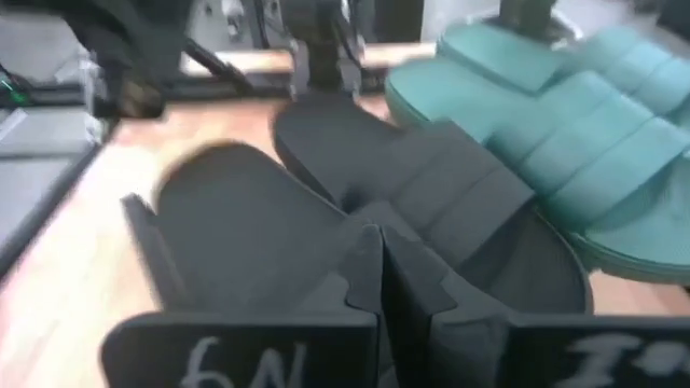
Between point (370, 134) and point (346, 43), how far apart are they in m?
0.364

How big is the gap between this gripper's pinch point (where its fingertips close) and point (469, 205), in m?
0.084

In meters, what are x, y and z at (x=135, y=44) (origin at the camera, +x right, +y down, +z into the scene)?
(-0.129, -0.091, 0.215)

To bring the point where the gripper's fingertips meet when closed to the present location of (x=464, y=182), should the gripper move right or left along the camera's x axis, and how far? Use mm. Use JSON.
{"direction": "right", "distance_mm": 53}

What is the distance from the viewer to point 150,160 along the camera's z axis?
0.539m

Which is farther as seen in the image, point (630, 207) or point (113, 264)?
point (113, 264)

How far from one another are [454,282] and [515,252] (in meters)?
0.129

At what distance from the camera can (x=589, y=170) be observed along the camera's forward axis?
190mm

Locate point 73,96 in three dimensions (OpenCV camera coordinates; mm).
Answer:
(-507, -179, 648)

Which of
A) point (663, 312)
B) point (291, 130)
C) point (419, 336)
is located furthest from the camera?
point (663, 312)

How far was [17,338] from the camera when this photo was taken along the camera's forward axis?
1.127 feet

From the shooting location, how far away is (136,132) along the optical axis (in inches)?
23.56

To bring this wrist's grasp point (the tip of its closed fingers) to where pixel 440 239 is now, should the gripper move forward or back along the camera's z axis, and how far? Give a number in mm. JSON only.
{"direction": "forward", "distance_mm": 54}

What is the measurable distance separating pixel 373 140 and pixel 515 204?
10.9cm

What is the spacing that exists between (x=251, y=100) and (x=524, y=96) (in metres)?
0.477

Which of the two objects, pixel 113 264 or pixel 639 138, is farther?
pixel 113 264

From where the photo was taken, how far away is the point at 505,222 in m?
0.169

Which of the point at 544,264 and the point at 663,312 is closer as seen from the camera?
the point at 544,264

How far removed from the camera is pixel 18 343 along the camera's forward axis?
341 millimetres

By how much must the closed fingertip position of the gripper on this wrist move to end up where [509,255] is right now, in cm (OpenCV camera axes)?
(7.3, 1.4, 6.8)

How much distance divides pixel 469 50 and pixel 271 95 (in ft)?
1.264

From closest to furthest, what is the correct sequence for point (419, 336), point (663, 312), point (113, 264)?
point (419, 336) → point (663, 312) → point (113, 264)

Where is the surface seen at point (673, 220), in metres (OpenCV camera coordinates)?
(0.187, 0.016, 0.196)

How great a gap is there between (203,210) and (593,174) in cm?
21.7

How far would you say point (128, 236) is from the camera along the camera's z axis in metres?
0.433

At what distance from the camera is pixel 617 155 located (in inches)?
7.59

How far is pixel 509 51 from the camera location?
338mm
